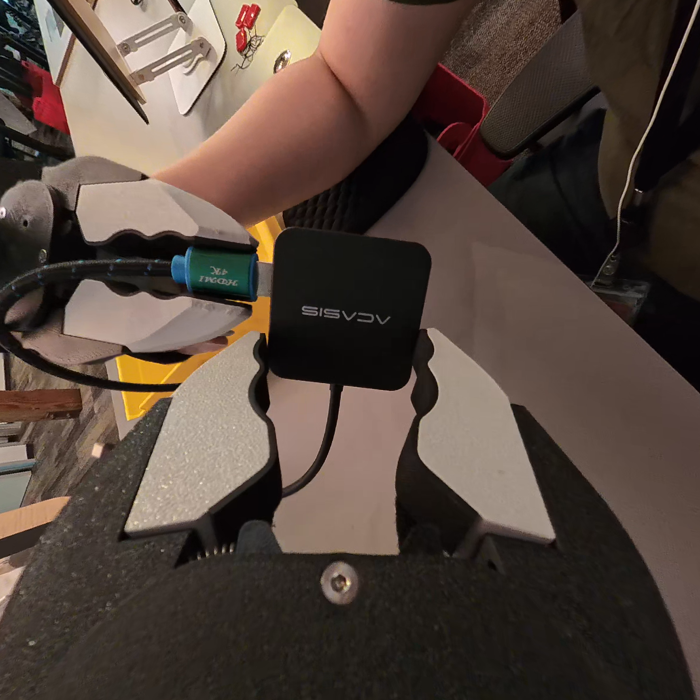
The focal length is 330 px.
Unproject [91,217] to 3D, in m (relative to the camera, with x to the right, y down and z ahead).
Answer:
(-0.115, -0.059, 0.145)

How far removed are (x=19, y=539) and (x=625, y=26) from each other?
0.681 metres

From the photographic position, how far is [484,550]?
61 millimetres

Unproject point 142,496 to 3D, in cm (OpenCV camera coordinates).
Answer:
(-4.1, 2.9, 6.4)

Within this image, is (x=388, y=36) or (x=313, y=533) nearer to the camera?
(x=388, y=36)

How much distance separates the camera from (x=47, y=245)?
14.9 cm

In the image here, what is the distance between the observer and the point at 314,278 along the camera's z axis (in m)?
0.125

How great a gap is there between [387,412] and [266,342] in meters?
0.229

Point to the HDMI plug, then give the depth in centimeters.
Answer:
(221, 275), 12.7 centimeters

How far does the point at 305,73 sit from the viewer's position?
28.0 cm

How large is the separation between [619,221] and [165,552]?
1.218ft

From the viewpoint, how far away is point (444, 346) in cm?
11.5

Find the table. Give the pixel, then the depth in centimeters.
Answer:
[524, 344], 26.8 centimeters

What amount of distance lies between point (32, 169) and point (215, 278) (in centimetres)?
168.7

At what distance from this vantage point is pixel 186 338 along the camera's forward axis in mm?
132

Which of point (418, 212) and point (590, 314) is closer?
point (590, 314)

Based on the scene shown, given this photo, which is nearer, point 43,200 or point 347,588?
point 347,588

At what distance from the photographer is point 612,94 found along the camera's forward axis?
0.799ft

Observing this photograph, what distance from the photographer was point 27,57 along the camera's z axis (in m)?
3.895
